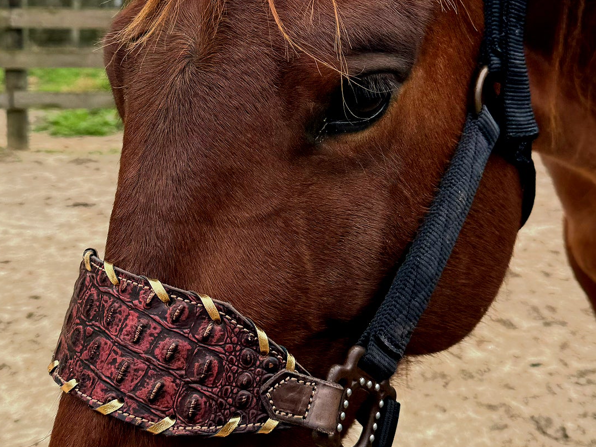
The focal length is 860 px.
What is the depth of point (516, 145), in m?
0.619
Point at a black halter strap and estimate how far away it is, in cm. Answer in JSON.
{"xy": [479, 132], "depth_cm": 58.5}
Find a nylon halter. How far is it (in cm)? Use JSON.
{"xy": [227, 349], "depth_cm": 50.3}
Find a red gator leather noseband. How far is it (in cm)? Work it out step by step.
Pixel: (195, 366)
Opposite edges: (66, 323), (376, 426)
Size in pixels = √((376 - 66)² + (426 - 323)²) = 327 px
Physical size ≈ 19.3 cm
Distance = focal length · physical size / size in pixels = 860 · 19.3 / 327 = 50.8 cm
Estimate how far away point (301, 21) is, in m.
0.519
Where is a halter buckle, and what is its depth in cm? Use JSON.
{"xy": [367, 415], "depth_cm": 56.5}
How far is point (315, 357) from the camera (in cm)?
54.6
